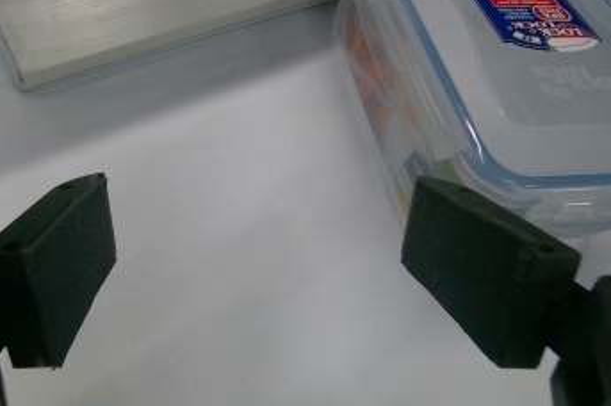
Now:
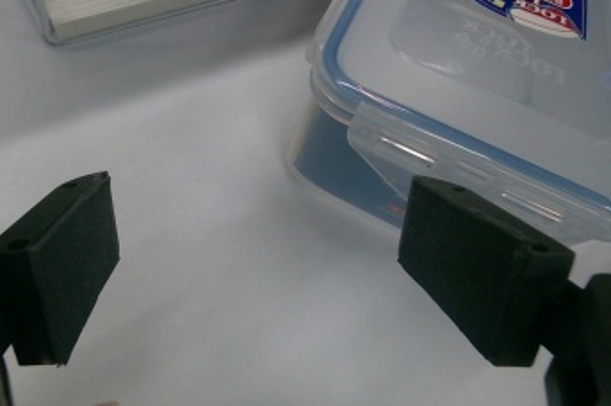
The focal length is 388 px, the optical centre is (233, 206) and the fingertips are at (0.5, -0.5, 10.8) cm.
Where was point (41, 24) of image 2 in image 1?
[12, 73]
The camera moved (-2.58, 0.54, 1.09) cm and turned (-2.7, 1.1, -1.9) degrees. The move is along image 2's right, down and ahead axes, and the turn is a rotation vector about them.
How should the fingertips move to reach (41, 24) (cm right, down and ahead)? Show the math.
Match in image 1: (12, 73)
Lens distortion: small
Without the rotation = (12, 73) rotated by (2.7, -1.1, 1.9) degrees = (3, 43)
Parallax in x = 3 - 41 = -38 px
Pixels from centre = 3 - 233 = -230 px
Depth = (focal length * move right - pixels from centre * move ahead) / parallax = (388 * (-2.58) - (-230) * 1.09) / (-38) = (-1001.04 - (-250.7)) / (-38) = -750.34 / (-38) = 19.7 cm
Right of the camera ≈ -9.8 cm
Down from the camera ≈ -9.4 cm
Offset = (right, down, depth) - fingertips = (-9.8, -9.4, 19.7) - (0.5, -0.5, 10.8) = (-10.3, -8.9, 8.9) cm
Between the fingers? no
